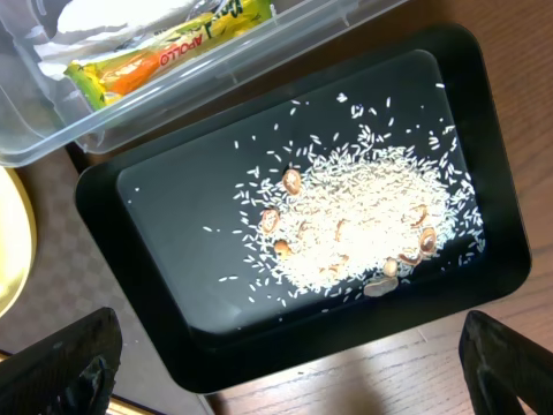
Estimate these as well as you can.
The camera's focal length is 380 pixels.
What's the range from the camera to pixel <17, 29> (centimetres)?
25.2 centimetres
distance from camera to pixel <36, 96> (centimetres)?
25.1 centimetres
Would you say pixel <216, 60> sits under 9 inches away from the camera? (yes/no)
yes
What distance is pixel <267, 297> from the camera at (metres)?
0.303 metres
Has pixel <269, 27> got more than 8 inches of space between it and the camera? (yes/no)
no
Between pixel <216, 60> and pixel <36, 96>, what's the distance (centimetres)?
15.8 centimetres
